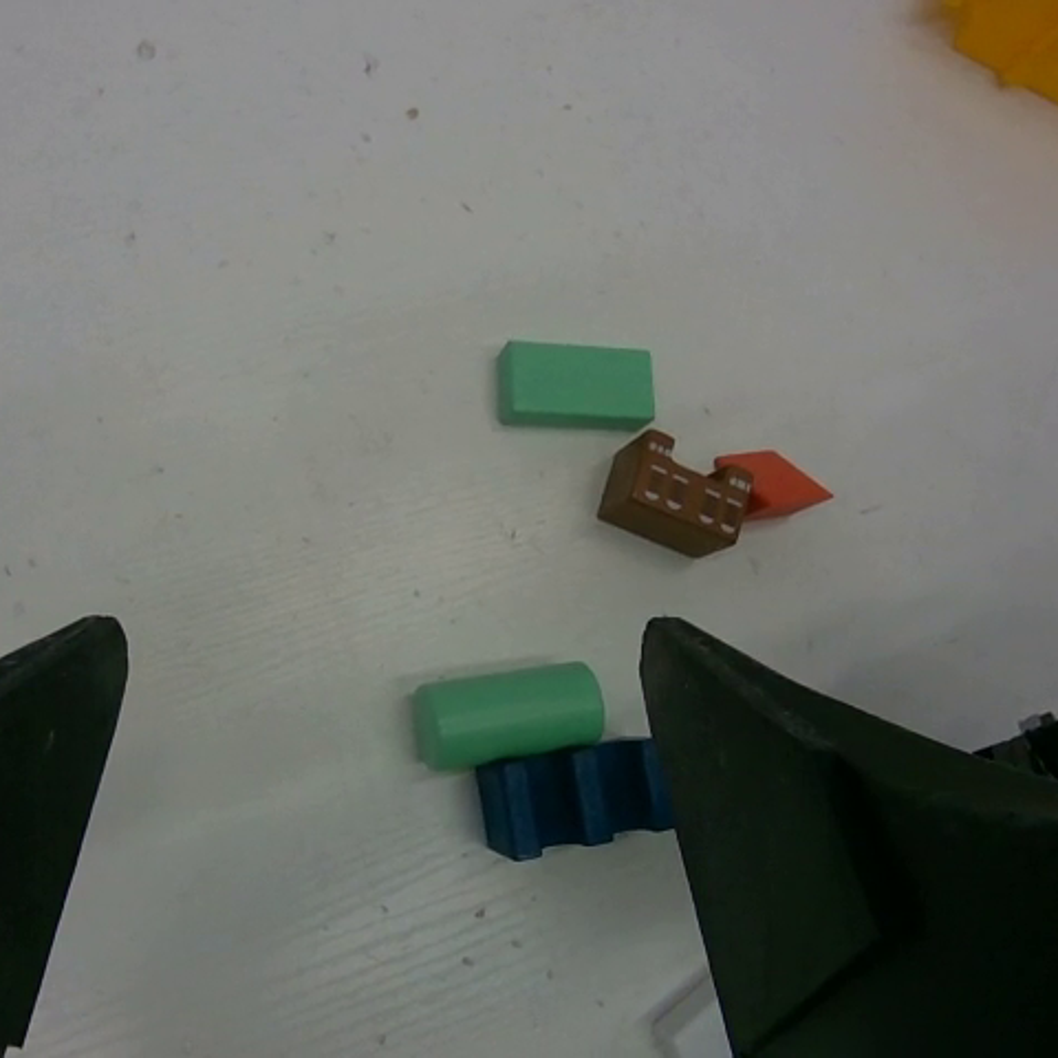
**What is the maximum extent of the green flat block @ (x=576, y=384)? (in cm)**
6.2 centimetres

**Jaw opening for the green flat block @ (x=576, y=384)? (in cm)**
3.2 centimetres

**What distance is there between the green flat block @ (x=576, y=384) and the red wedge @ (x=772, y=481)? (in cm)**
8.5 centimetres

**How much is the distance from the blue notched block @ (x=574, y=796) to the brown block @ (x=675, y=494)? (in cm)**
11.2 centimetres

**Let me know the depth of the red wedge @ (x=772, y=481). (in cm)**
33.1 centimetres

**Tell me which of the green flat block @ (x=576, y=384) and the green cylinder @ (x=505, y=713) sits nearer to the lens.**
the green cylinder

